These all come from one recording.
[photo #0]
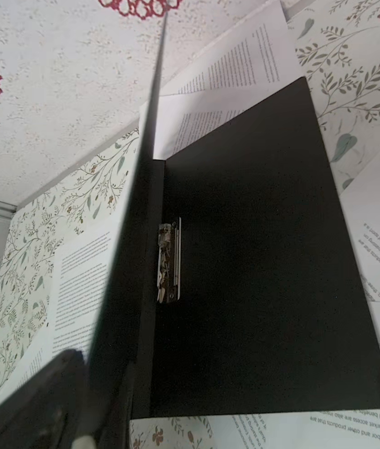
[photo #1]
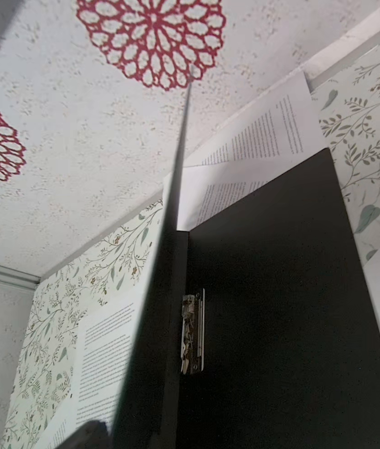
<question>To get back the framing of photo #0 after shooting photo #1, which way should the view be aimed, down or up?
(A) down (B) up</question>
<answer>A</answer>
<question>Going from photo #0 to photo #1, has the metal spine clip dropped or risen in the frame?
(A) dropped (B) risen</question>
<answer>A</answer>
